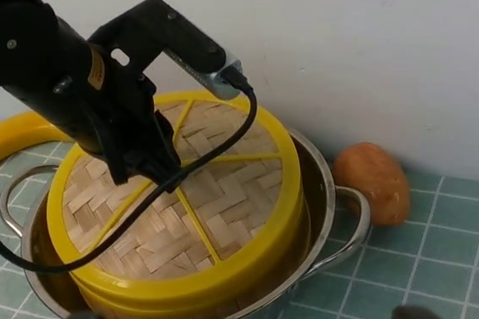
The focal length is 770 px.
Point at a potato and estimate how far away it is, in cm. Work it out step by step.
Location: (369, 173)
Edges: (345, 149), (407, 216)
Span in the image = √((407 − 345)² + (216 − 149)²) = 91 px
Actual span ≈ 8.4 cm
Depth = focal length × actual span ÷ span in the image = 770 × 8.4 ÷ 91 = 71.1 cm
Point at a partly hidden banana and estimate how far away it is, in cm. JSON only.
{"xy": [21, 131], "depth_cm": 87.1}
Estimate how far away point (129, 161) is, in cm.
55.9
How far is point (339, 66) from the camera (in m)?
0.72
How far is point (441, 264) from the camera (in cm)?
67.8
